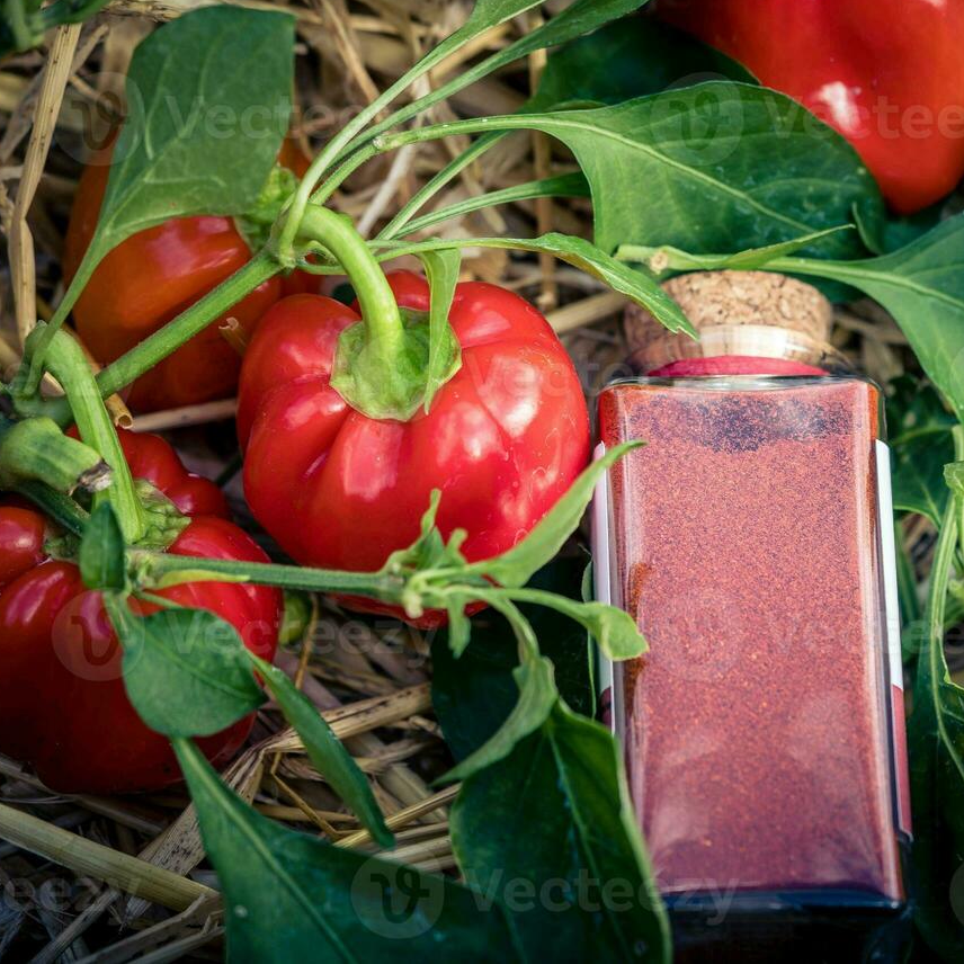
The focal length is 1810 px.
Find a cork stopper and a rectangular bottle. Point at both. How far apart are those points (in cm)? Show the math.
Cork stopper: pixel (735, 319), depth ≈ 32.0 cm
Rectangular bottle: pixel (758, 645), depth ≈ 29.1 cm
Offset across the image ≈ 5.4 cm
Depth offset = 32.0 − 29.1 = 2.9 cm
Straight-line distance = √(offset across the image² + depth offset²) = √(5.4² + 2.9²) = 6.1 cm
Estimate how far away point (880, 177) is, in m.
0.355
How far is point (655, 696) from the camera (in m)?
0.288
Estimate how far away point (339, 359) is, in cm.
29.9
